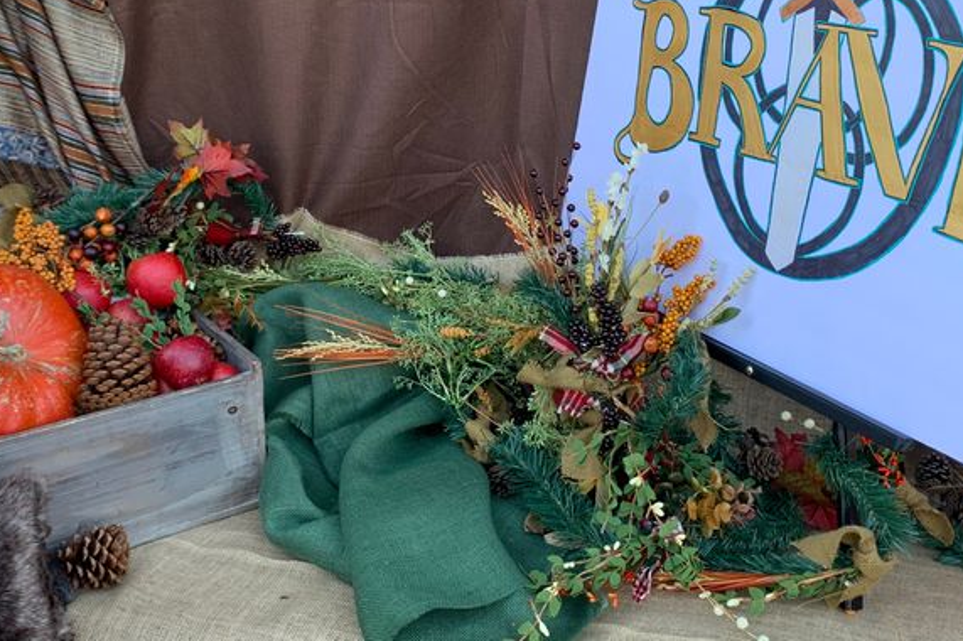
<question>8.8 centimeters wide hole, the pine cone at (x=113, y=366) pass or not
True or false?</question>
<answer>true</answer>
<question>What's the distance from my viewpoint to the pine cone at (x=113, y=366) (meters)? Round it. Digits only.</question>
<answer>1.39</answer>
